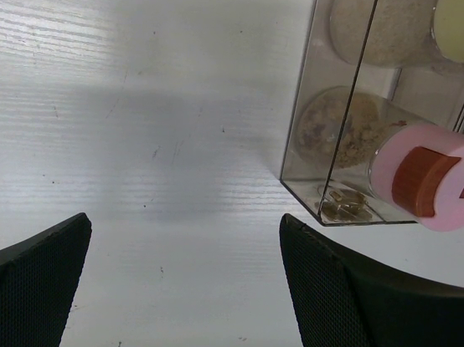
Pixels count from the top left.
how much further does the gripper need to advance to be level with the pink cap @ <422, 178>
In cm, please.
1.2cm
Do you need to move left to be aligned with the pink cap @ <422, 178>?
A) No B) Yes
A)
